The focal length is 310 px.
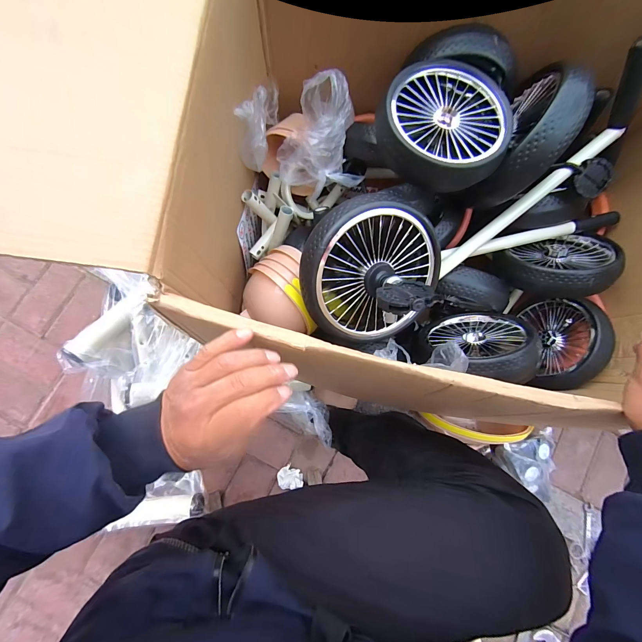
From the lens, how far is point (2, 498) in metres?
0.21

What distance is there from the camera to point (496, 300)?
633mm

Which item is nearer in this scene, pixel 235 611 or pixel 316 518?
pixel 235 611

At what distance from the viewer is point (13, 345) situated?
0.77m

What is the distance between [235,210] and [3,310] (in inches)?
27.28

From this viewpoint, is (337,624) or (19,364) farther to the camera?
(19,364)

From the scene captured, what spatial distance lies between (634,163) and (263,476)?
1.04 metres

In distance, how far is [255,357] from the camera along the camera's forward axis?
0.27 metres

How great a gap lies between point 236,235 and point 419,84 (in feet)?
1.29

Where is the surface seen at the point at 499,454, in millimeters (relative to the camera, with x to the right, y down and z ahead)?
(406, 303, 698)

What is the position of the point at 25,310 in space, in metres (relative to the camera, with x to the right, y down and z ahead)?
(-0.748, -0.026, 0.778)

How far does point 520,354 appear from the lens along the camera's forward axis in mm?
511

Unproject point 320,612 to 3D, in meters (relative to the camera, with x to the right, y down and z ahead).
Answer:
(0.000, 0.271, 0.286)

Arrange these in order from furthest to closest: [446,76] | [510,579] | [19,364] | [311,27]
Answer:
1. [19,364]
2. [311,27]
3. [446,76]
4. [510,579]

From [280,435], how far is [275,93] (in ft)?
2.48

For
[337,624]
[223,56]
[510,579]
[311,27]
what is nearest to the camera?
[337,624]

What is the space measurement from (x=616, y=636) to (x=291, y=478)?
0.62 meters

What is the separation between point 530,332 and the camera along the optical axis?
55.5 cm

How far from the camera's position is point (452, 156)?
1.528ft

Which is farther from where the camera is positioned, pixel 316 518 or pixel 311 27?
pixel 311 27

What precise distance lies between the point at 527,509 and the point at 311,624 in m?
0.26

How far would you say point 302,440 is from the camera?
0.78 m

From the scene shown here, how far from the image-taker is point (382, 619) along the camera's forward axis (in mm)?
304
